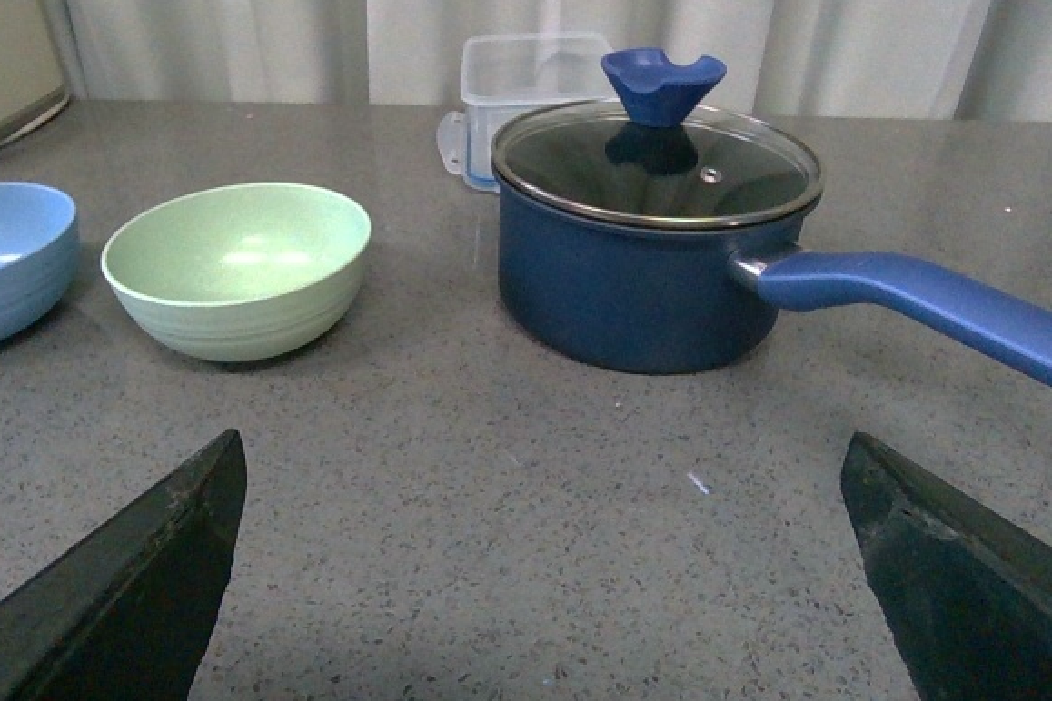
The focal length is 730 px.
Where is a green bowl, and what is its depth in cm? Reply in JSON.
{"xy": [242, 271], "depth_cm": 43.3}
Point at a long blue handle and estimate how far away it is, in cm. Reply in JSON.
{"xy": [1009, 329], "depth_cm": 23.5}
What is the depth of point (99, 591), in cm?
6.8
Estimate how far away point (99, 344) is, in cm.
39.2
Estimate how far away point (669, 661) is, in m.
0.236
